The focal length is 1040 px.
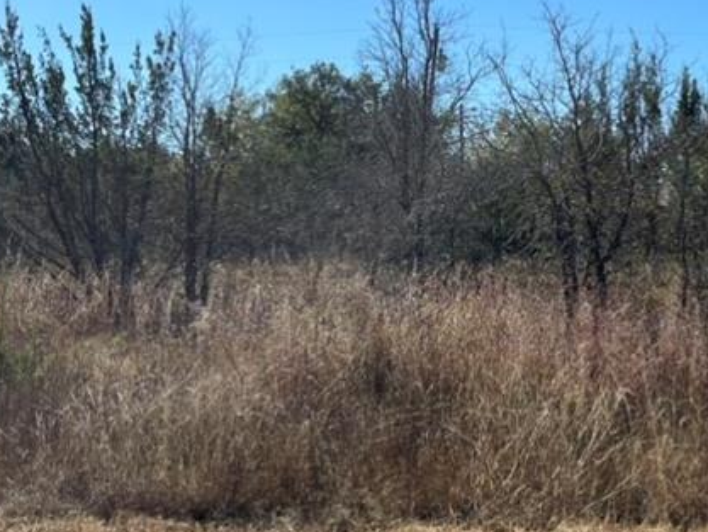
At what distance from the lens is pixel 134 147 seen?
15.0 meters

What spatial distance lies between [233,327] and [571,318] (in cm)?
258

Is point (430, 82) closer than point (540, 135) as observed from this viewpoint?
No

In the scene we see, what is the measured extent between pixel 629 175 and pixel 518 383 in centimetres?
643

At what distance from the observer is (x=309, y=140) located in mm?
19155

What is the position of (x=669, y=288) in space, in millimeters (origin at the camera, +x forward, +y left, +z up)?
(11142, -3470, -250)

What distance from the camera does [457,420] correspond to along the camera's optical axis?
647 cm

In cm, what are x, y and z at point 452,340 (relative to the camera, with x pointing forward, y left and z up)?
(710, -68, -51)

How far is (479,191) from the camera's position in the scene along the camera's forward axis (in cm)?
1275

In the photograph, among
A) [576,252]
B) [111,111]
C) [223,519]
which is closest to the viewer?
[223,519]

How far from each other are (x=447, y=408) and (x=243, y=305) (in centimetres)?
268

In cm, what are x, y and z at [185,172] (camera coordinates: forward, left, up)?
(1525, 240, 136)

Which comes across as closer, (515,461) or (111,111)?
(515,461)

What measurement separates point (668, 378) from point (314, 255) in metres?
7.31

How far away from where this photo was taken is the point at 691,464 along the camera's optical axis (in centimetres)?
582

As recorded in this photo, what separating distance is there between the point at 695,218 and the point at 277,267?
16.6 feet

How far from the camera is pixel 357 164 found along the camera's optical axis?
15443 mm

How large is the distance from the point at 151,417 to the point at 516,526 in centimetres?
238

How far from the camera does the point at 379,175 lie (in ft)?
47.5

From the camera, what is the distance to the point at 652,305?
9278 millimetres

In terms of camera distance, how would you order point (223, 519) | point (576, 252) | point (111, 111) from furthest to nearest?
1. point (111, 111)
2. point (576, 252)
3. point (223, 519)

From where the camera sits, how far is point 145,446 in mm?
6434

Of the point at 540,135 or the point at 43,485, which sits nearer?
the point at 43,485
